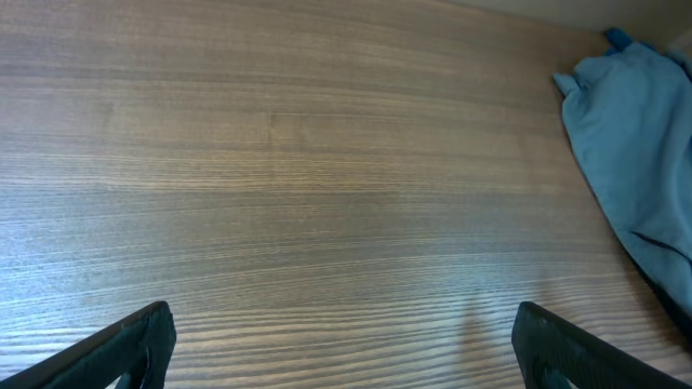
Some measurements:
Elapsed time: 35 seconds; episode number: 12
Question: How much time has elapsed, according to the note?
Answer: 35 seconds

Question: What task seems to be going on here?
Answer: Possibly handling or folding cloth

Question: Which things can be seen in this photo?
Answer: A wood-grain surface, a piece of blue-grey fabric and two dark gripper fingers are in view.

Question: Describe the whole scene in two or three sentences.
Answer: A brown surface with a wood-grain pattern fills most of the view and is largely bare. A piece of blue-grey fabric lies at the right edge, partly out of frame. Two dark gripper fingers reach in from the bottom corners.

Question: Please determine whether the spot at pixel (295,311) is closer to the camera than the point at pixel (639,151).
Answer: yep

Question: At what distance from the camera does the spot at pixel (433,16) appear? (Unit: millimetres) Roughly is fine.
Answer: roughly 587 millimetres

